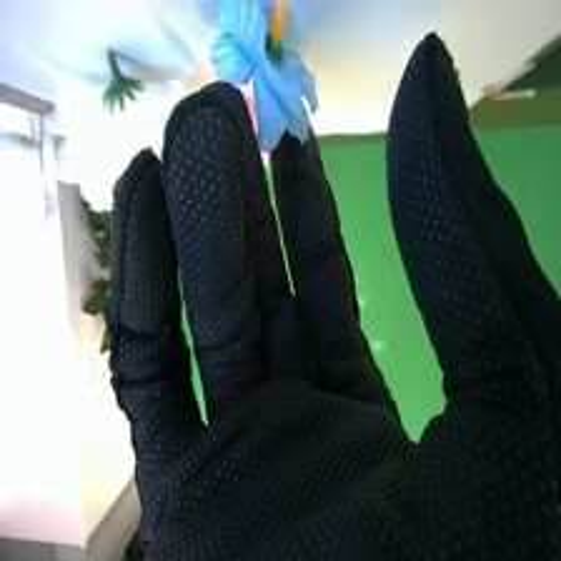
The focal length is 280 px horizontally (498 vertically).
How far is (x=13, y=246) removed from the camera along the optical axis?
2.238 m

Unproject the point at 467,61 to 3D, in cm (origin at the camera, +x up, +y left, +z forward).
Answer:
(7.4, -11.1, 16.9)

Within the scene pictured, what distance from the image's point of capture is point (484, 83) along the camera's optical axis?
0.199 meters

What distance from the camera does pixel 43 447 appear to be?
240.6cm

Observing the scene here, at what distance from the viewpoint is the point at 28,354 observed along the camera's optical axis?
2.325 meters

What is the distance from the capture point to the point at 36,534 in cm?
249.1

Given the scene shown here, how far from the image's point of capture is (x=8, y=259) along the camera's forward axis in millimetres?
2222

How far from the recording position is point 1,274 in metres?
2.198

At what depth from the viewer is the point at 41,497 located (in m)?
2.443
